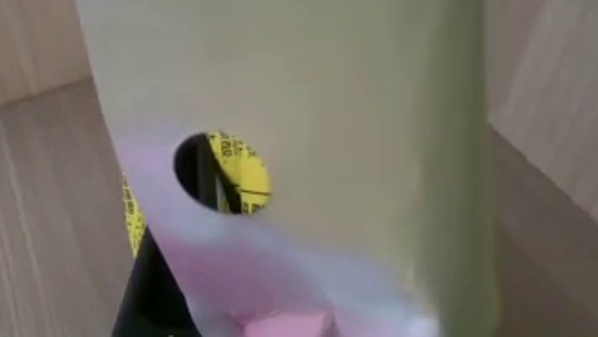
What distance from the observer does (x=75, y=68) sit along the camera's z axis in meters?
0.439

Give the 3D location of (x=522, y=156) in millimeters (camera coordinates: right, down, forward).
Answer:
(139, -7, 415)

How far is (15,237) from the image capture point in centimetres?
34.8

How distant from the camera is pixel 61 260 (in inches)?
13.35

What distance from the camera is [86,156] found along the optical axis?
1.298 feet

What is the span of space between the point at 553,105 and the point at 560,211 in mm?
63

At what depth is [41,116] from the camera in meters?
0.419

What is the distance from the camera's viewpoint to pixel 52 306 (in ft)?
1.046

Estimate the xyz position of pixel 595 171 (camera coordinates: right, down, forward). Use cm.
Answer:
(16.1, 0.2, 36.7)

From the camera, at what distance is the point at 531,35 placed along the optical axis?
375mm

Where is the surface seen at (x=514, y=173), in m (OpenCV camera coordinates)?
(0.132, 0.003, 0.407)

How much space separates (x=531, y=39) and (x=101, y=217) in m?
0.277

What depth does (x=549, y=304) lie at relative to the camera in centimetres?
34.6

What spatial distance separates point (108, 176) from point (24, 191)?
57 mm

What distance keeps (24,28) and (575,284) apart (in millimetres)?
381

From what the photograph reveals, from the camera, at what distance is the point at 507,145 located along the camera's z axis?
0.421 metres
